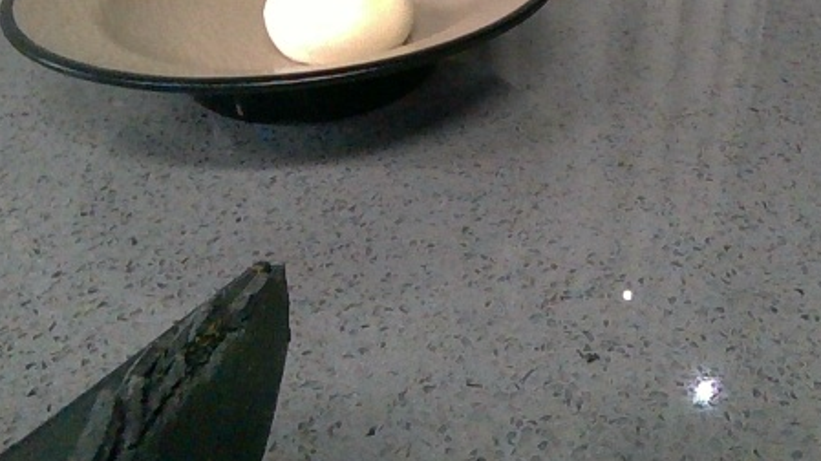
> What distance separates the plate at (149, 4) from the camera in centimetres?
33.2
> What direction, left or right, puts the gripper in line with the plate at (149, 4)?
left
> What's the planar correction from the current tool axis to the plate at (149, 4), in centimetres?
left: 17.4 and down: 5.0
